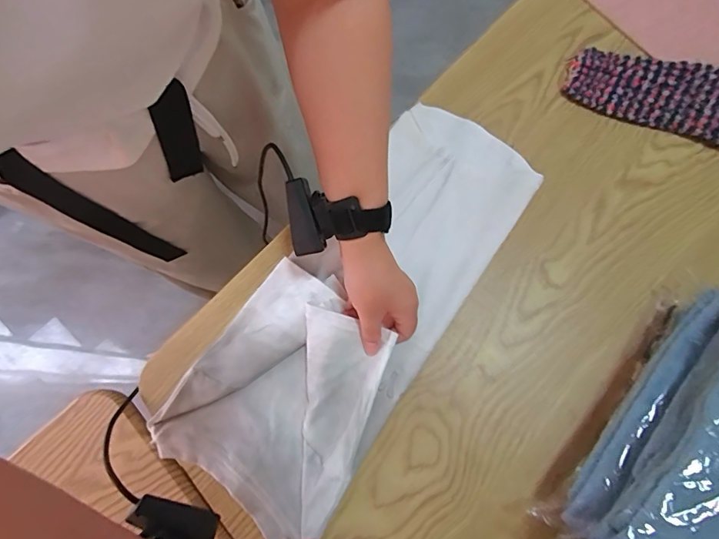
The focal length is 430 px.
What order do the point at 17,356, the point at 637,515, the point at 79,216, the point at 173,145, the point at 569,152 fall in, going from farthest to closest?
1. the point at 17,356
2. the point at 569,152
3. the point at 79,216
4. the point at 173,145
5. the point at 637,515

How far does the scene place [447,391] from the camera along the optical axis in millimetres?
447

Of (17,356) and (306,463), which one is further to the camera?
(17,356)

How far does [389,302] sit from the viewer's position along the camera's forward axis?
413 mm

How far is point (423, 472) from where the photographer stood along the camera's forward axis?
0.426 m

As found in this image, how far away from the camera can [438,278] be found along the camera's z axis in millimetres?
480

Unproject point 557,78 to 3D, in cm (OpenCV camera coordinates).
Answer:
(25.2, -24.0, 54.2)

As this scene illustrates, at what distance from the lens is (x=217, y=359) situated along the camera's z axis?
466mm

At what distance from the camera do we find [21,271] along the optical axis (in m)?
1.359

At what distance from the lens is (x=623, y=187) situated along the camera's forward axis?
0.498 meters

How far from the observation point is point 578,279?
0.467 metres

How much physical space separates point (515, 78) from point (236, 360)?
48.8 centimetres

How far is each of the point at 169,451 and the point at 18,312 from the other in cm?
120.3

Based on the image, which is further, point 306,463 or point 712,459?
point 306,463

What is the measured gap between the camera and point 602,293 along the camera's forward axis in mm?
462

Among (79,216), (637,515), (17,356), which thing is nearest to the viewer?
(637,515)

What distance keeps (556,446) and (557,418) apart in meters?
0.027

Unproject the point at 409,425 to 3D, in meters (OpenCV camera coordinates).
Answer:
(0.054, 0.164, 0.443)

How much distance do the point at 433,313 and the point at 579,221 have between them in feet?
0.654

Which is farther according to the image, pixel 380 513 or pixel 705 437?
pixel 380 513

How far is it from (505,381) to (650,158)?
322mm

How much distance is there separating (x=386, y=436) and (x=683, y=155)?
0.473 meters

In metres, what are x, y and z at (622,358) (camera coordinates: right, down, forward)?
(0.280, 0.095, 0.439)
